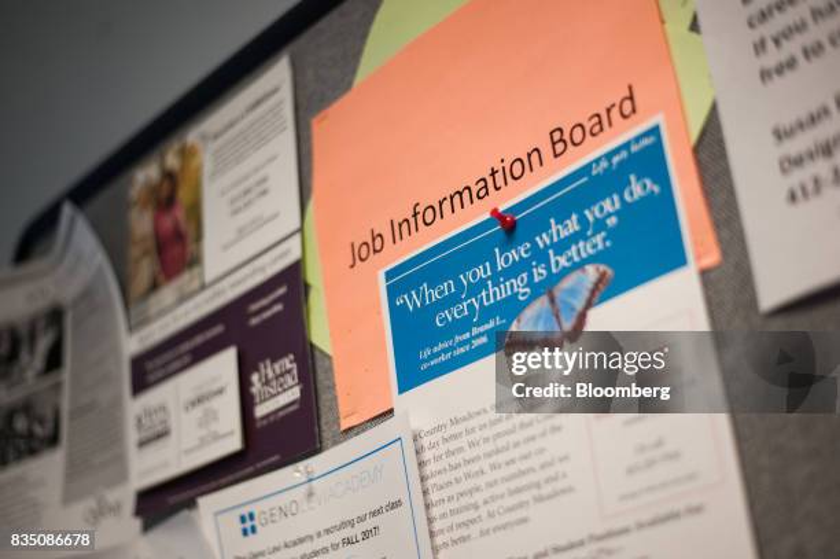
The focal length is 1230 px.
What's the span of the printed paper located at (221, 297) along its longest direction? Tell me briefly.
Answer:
Probably 28.9 centimetres.
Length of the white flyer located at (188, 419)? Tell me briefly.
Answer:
About 12.2 centimetres, I think.
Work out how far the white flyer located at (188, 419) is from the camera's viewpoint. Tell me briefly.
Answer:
87.4 centimetres or so.
